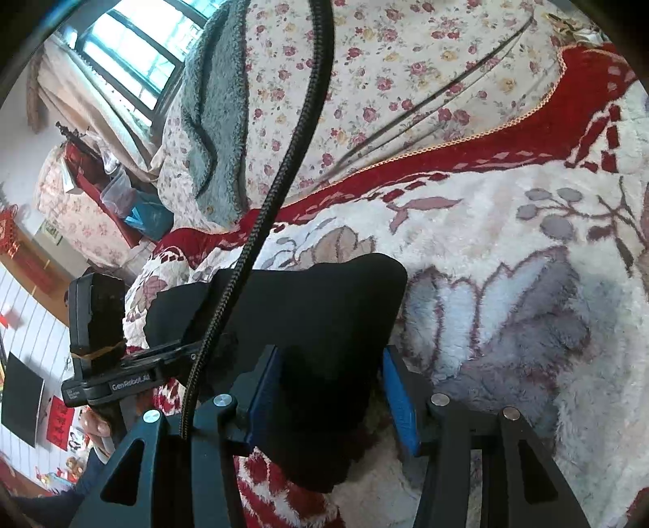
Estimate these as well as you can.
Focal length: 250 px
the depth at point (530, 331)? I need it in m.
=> 0.095m
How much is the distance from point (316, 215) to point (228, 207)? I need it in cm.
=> 36.1cm
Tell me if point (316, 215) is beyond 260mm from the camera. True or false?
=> true
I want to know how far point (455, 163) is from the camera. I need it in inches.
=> 9.9in
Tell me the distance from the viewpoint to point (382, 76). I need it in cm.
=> 29.1cm
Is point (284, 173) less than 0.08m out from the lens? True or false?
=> true
